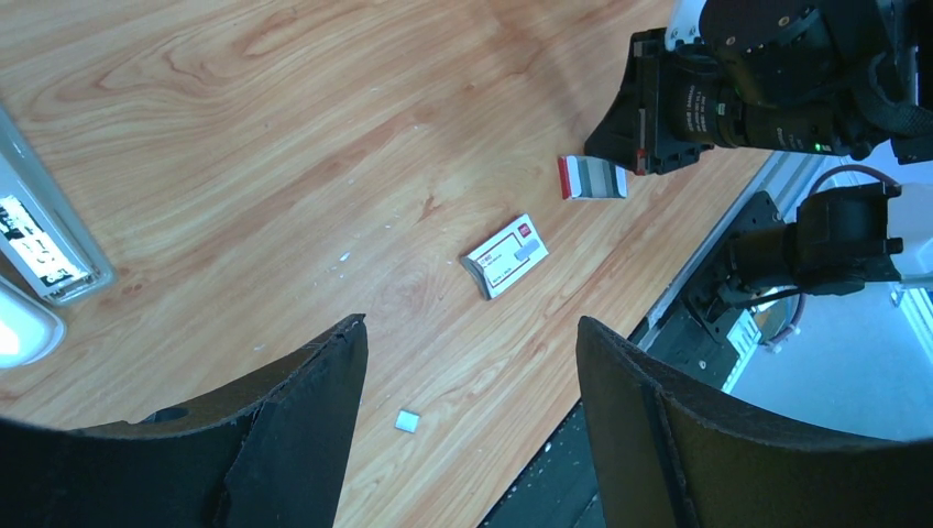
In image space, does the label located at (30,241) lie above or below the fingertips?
above
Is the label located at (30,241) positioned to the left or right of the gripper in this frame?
left
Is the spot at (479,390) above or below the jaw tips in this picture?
below
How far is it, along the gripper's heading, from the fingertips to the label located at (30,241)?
roughly 6.7 centimeters
